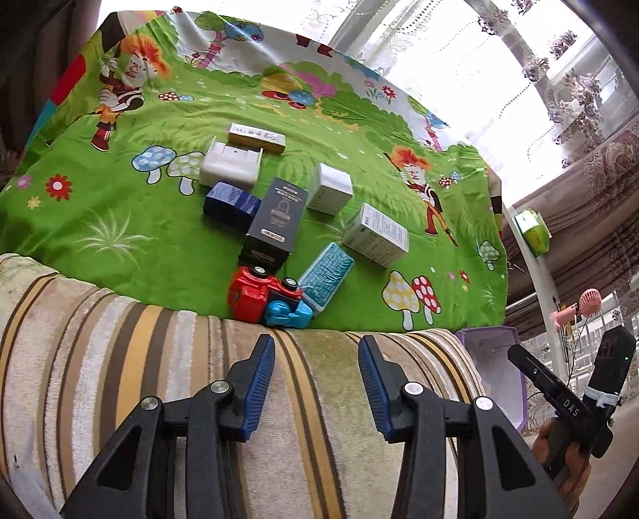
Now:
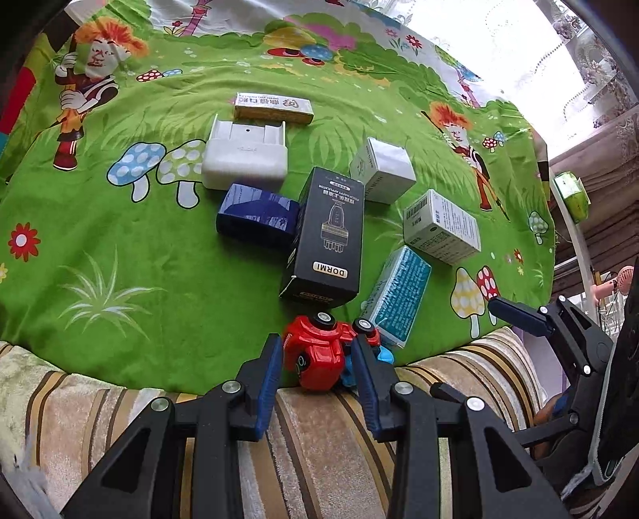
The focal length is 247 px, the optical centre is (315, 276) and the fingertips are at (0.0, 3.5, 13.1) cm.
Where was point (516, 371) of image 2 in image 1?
[454, 362]
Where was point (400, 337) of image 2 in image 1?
[318, 302]
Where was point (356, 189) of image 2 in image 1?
[301, 194]
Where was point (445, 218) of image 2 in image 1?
[375, 223]
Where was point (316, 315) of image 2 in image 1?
[254, 267]
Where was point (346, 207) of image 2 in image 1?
[292, 203]
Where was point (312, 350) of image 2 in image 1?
[244, 288]
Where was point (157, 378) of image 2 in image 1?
[139, 295]
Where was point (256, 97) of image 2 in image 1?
[245, 128]
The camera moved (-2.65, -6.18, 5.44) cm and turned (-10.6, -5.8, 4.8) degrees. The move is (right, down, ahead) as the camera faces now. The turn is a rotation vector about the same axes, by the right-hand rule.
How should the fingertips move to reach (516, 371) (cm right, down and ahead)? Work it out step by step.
In image 1: (454, 362)
Lens distortion: too large to triangulate
Estimated depth ≈ 15.3 cm
Right of the camera ≈ 18.1 cm
Down from the camera ≈ 8.5 cm
From the fingertips = (right, down, depth) − fingertips = (18.1, 8.5, 15.3) − (0.0, 3.5, 13.1) = (18.1, 5.0, 2.2) cm
Between the fingers? no
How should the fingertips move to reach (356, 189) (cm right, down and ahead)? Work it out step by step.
In image 1: (301, 194)
Lens distortion: small
Corrected for the turn = (301, 194) rotated by (10.6, 5.8, -4.8) degrees = (317, 140)
Parallax in y = 140 − 189 = -49 px
Pixels from centre = 140 − 276 = -136 px
Depth = (focal length × move down − pixels from centre × move ahead) / parallax = (247 × (-6.18) − (-136) × 5.44) / (-49) = (-1526.46 − (-739.84)) / (-49) = -786.62 / (-49) = 16.1 cm
Right of the camera ≈ 2.8 cm
Down from the camera ≈ -6.0 cm
From the fingertips = (right, down, depth) − fingertips = (2.8, -6.0, 16.1) − (0.0, 3.5, 13.1) = (2.8, -9.5, 3.0) cm
Between the fingers? no
